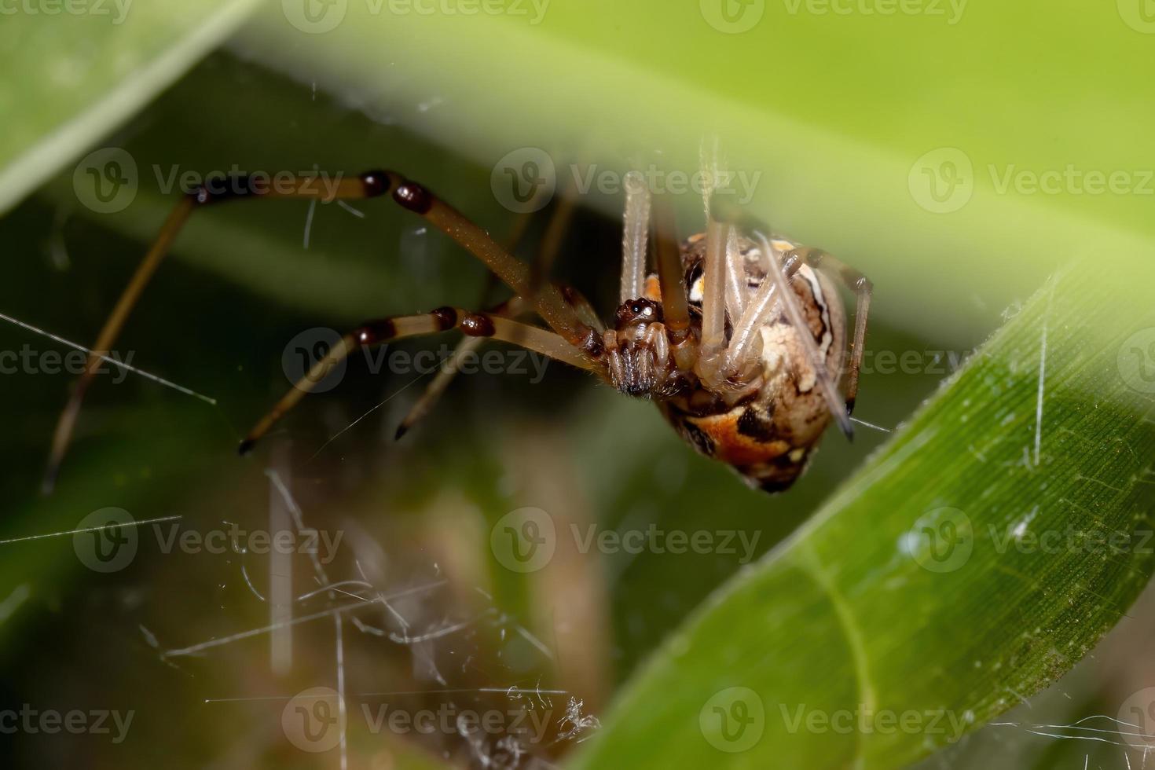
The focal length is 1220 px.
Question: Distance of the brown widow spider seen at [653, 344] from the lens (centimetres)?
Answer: 4.4

